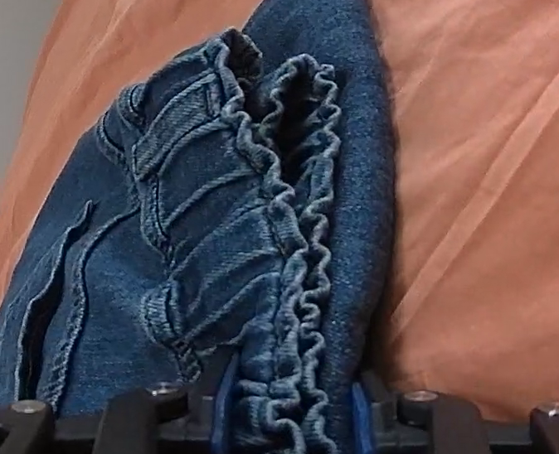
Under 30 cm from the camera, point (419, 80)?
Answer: yes
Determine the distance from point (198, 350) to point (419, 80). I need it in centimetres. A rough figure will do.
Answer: It's about 9 cm.
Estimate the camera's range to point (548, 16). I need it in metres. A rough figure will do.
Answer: Point (548, 16) sits about 0.12 m away.
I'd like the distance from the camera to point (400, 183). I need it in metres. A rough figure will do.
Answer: The camera is 0.14 m from point (400, 183).
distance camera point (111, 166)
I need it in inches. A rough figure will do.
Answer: 8 in from the camera.
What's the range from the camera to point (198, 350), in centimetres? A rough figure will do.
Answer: That's 15 cm.
